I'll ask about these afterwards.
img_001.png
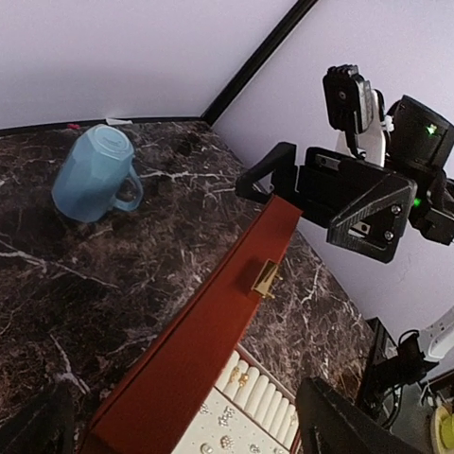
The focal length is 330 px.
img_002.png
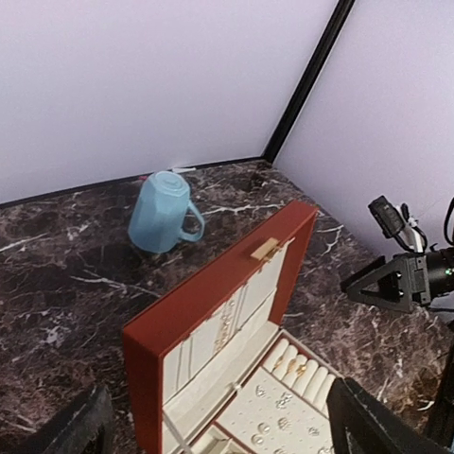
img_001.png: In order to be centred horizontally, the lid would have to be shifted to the right.
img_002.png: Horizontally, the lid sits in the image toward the left.
